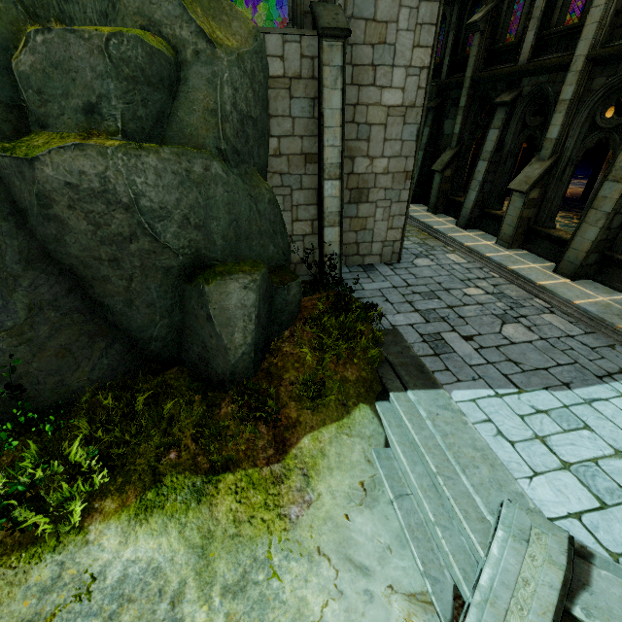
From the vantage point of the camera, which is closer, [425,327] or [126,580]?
[126,580]

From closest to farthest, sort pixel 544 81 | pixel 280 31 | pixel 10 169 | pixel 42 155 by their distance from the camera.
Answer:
pixel 42 155, pixel 10 169, pixel 280 31, pixel 544 81

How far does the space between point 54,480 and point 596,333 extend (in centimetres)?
1062

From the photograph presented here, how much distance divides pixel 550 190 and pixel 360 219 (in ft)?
20.6

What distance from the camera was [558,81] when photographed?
9.53m

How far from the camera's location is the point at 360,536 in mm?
4250

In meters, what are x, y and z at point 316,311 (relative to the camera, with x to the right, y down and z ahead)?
(0.12, 0.01, 7.21)

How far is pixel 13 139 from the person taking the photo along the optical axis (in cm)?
447

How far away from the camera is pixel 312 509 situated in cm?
452

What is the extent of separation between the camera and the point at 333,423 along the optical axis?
541cm

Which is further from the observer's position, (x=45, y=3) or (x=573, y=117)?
(x=573, y=117)

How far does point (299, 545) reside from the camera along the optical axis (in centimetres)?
417

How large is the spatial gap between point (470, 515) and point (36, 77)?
815 cm

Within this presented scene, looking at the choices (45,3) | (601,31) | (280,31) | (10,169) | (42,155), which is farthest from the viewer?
(601,31)

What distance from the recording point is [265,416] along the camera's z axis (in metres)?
5.34

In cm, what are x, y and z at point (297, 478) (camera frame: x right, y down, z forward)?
(-20, 260, 482)

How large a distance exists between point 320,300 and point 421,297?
3.18 m

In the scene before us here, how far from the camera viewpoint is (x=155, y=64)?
449 centimetres

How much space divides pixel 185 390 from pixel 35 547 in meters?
2.68

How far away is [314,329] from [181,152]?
3.79 meters

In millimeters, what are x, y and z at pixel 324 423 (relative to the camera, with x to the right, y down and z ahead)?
(228, 1948, 5398)

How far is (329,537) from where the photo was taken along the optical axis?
424 centimetres
